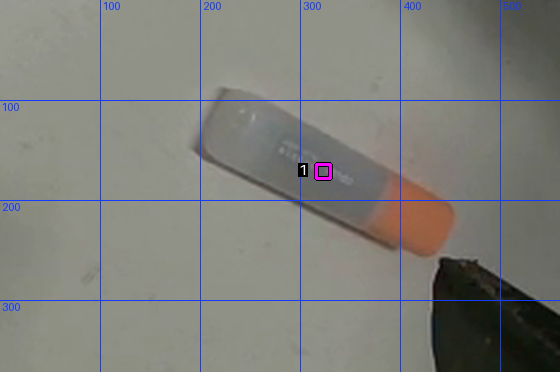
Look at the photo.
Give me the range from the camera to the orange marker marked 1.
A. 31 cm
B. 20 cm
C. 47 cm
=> A
